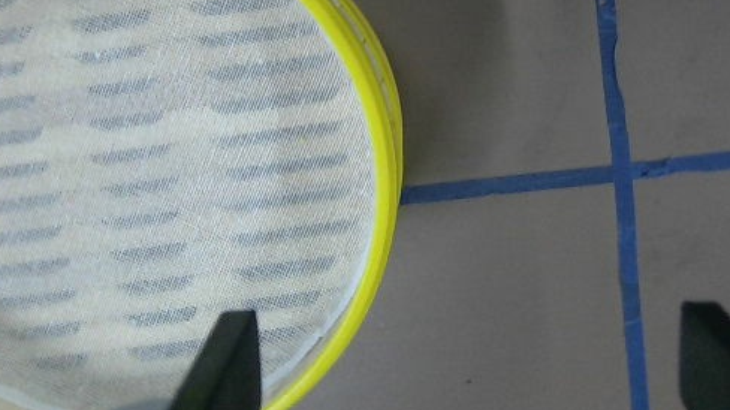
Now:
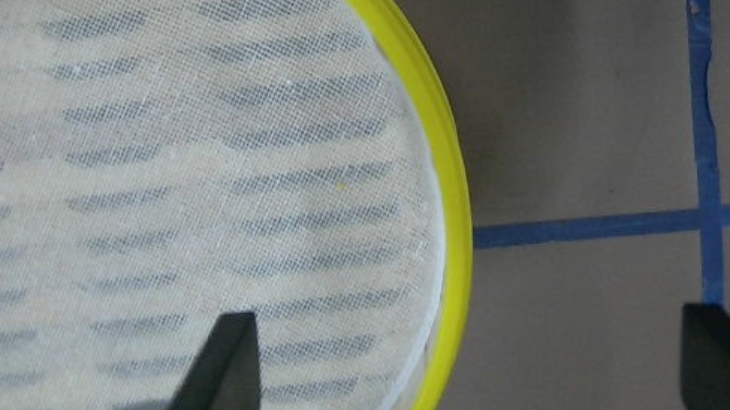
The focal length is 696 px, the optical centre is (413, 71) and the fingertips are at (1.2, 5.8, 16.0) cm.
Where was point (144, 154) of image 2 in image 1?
[150, 119]
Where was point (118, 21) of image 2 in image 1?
[128, 18]
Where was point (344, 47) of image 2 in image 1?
[302, 33]
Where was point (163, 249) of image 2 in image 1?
[167, 191]
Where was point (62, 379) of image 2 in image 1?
[90, 295]
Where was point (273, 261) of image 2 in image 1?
[252, 199]
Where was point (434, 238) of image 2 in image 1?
[373, 177]
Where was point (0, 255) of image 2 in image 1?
[40, 199]
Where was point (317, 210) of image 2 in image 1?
[285, 159]
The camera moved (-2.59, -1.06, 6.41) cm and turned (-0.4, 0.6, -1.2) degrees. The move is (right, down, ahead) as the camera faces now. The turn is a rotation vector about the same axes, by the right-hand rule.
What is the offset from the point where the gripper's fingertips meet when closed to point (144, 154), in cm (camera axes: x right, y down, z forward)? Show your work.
In image 1: (150, 119)
Lens distortion: small
Corrected for the turn = (150, 119) rotated by (0.4, -0.6, 1.2) degrees = (141, 109)
Disparity in y = 109 - 154 = -45 px
Pixels from centre = 109 - 71 = 38 px
Depth = (focal length × move down - pixels from centre × move ahead) / disparity = (696 × (-1.06) - 38 × 6.41) / (-45) = (-737.76 - 243.58) / (-45) = -981.34 / (-45) = 21.8 cm
Right of the camera = (x - centre x) × depth / focal length = (144 - 413) × 21.8 / 696 = -8.4 cm
Down from the camera = (y - centre y) × depth / focal length = (154 - 71) × 21.8 / 696 = 2.6 cm
From the fingertips = (right, down, depth) - fingertips = (-8.4, 2.6, 21.8) - (1.2, 5.8, 16.0) = (-9.6, -3.2, 5.8) cm
Would the fingertips close on that exact spot? no
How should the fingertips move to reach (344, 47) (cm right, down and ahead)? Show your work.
In image 1: (302, 33)
Lens distortion: small
Corrected for the turn = (302, 33) rotated by (0.4, -0.6, 1.2) degrees = (295, 26)
Disparity in x = 295 - 344 = -49 px
Pixels from centre = 295 - 413 = -118 px
Depth = (focal length × move right - pixels from centre × move ahead) / disparity = (696 × (-2.59) - (-118) × 6.41) / (-49) = (-1802.64 - (-756.38)) / (-49) = -1046.26 / (-49) = 21.4 cm
Right of the camera = (x - centre x) × depth / focal length = (344 - 413) × 21.4 / 696 = -2.1 cm
Down from the camera = (y - centre y) × depth / focal length = (47 - 71) × 21.4 / 696 = -0.7 cm
From the fingertips = (right, down, depth) - fingertips = (-2.1, -0.7, 21.4) - (1.2, 5.8, 16.0) = (-3.3, -6.5, 5.4) cm
Would the fingertips close on that exact spot? no
